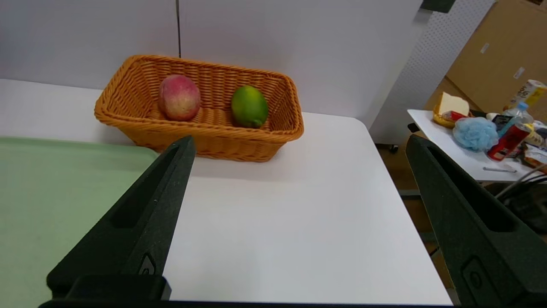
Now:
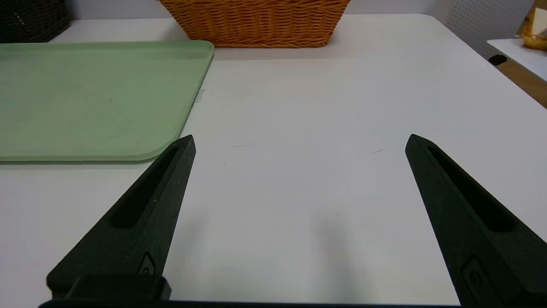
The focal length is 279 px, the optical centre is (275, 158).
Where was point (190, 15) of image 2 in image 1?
[137, 133]
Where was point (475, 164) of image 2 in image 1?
out of view
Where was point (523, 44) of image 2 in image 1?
[432, 119]
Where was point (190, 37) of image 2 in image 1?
[136, 144]
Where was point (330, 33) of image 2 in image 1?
[274, 153]
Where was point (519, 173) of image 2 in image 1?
out of view
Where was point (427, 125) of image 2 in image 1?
[344, 283]
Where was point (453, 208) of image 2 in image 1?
on the gripper
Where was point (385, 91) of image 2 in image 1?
[315, 233]
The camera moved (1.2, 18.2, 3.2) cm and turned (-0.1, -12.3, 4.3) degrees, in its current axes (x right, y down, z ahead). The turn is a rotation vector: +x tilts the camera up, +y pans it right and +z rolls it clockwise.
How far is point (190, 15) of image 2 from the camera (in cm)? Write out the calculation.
Same point in image 1: (137, 133)
Lens distortion: small
With the camera's turn undone = (137, 133) rotated by (0.1, 12.3, -4.3) degrees = (204, 142)
Disparity in y = 142 - 15 = 127 px
Pixels from centre = 142 - 158 = -16 px
Depth = (focal length * move down - pixels from centre * move ahead) / disparity = (279 * 18.2 - (-16) * 3.2) / 127 = (5077.8 - (-51.2)) / 127 = 5129 / 127 = 40.4 cm
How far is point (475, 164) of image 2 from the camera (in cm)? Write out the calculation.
Same point in image 1: out of view, so can't triangulate
Estimated depth ~ 24.7 cm
